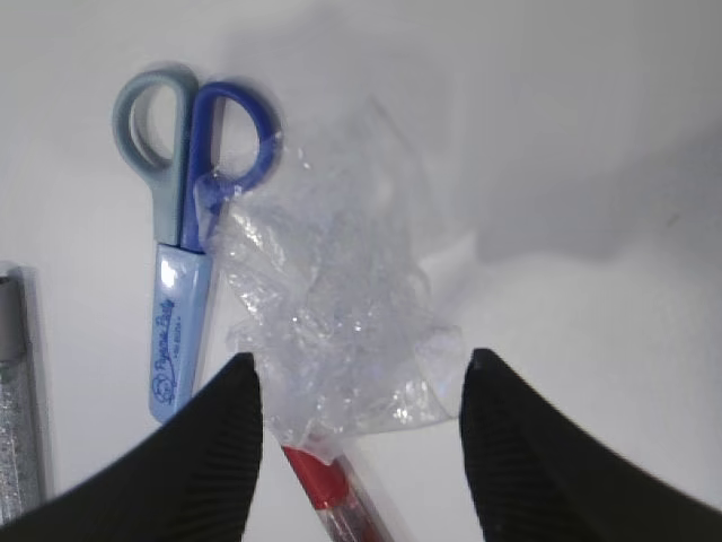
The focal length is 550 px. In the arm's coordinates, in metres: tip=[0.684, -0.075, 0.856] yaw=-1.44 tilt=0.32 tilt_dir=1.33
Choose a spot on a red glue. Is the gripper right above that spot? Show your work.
Red glue: at (333, 497)
Where the gripper would land: (407, 279)
Error right in the image: about -0.020 m
Error up in the image: about -0.074 m
Image right, in the arm's axes = (cos(yaw), sin(yaw)) = (cos(-1.44), sin(-1.44)) = (0.130, -0.991)
Image up, in the arm's axes = (-sin(yaw), cos(yaw)) = (0.991, 0.130)
Move = error right * image right + error up * image up = -0.020 * (0.130, -0.991) + (-0.074) * (0.991, 0.130) = (-0.076, 0.010) m
Target = tip + move = (0.684, -0.075) + (-0.076, 0.010) = (0.608, -0.065) m
Length of the move = sqrt((-0.076)^2 + 0.010^2) = 0.077 m
Lined up (within 0.02 m)? 0.077 >= 0.02, so no
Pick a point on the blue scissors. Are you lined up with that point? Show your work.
Blue scissors: at (186, 260)
Where the gripper would land: (407, 279)
Error right in the image: about -0.074 m
Error up in the image: about 0.001 m
Image right, in the arm's axes = (cos(yaw), sin(yaw)) = (cos(-1.44), sin(-1.44)) = (0.130, -0.991)
Image up, in the arm's axes = (-sin(yaw), cos(yaw)) = (0.991, 0.130)
Move = error right * image right + error up * image up = -0.074 * (0.130, -0.991) + 0.001 * (0.991, 0.130) = (-0.009, 0.073) m
Target = tip + move = (0.684, -0.075) + (-0.009, 0.073) = (0.675, -0.002) m
Length of the move = sqrt((-0.009)^2 + 0.073^2) = 0.074 m
Lined up (within 0.02 m)? 0.074 >= 0.02, so no
